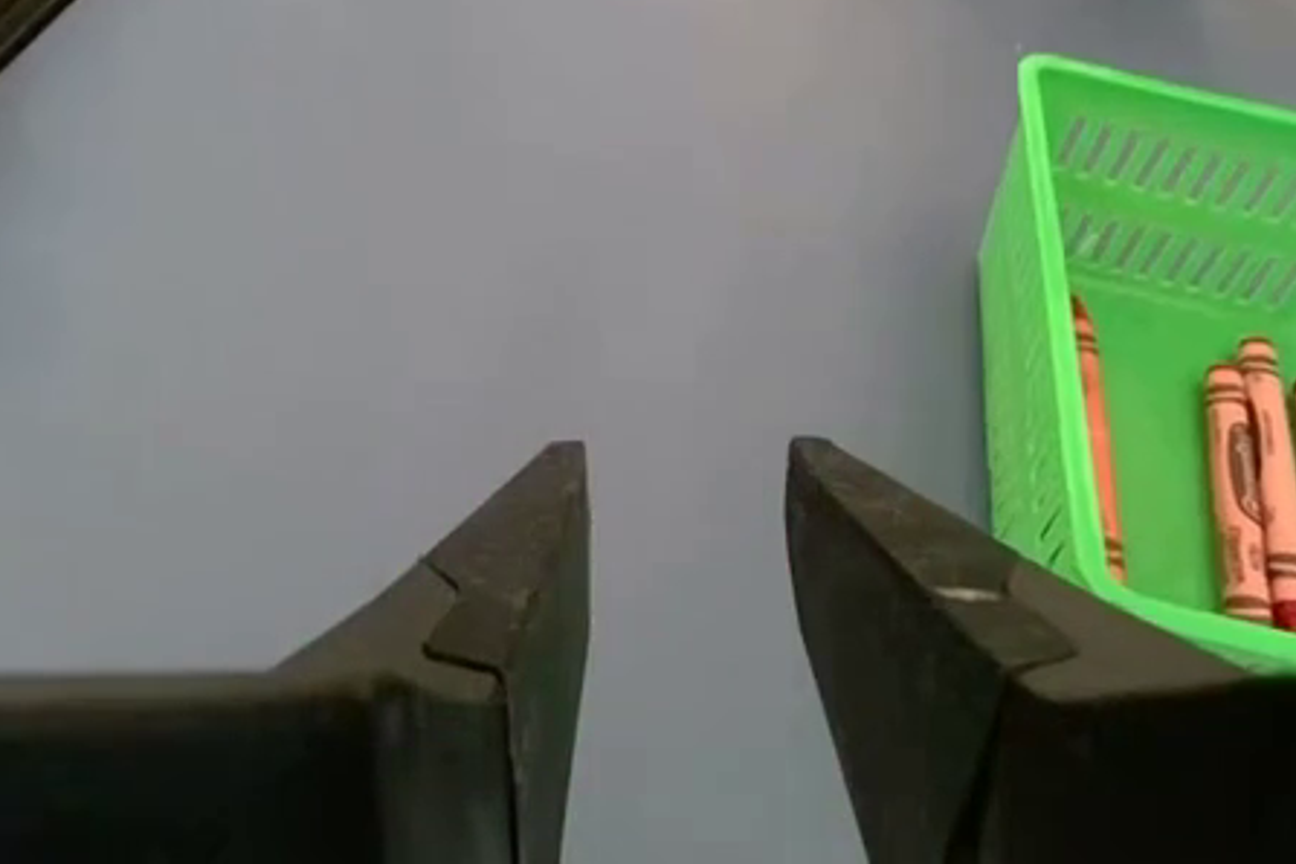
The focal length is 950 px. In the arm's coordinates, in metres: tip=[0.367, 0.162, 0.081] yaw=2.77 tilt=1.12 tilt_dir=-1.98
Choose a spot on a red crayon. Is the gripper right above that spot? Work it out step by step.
Red crayon: pixel (1285, 532)
Going straight down, the gripper lands at: (619, 763)
Offset right in the picture ~ 0.148 m
Offset up in the picture ~ 0.051 m
Picture right, in the arm's axes = (cos(yaw), sin(yaw)) = (cos(2.77), sin(2.77)) = (-0.932, 0.363)
Picture up, in the arm's axes = (-sin(yaw), cos(yaw)) = (-0.363, -0.932)
Move = offset right * picture right + offset up * picture up = 0.148 * (-0.932, 0.363) + 0.051 * (-0.363, -0.932) = (-0.156, 0.006) m
New position = tip + move = (0.367, 0.162) + (-0.156, 0.006) = (0.211, 0.168) m
Distance to move = sqrt((-0.156)**2 + 0.006**2) = 0.156 m
Lined up (within 0.02 m)? 0.156 >= 0.02, so no
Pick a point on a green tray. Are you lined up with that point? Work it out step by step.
Green tray: pixel (1233, 216)
Going straight down, the gripper lands at: (619, 763)
Offset right in the picture ~ 0.158 m
Offset up in the picture ~ 0.130 m
Picture right, in the arm's axes = (cos(yaw), sin(yaw)) = (cos(2.77), sin(2.77)) = (-0.932, 0.363)
Picture up, in the arm's axes = (-sin(yaw), cos(yaw)) = (-0.363, -0.932)
Move = offset right * picture right + offset up * picture up = 0.158 * (-0.932, 0.363) + 0.130 * (-0.363, -0.932) = (-0.194, -0.064) m
New position = tip + move = (0.367, 0.162) + (-0.194, -0.064) = (0.173, 0.098) m
Distance to move = sqrt((-0.194)**2 + (-0.064)**2) = 0.204 m
Lined up (within 0.02 m)? 0.204 >= 0.02, so no
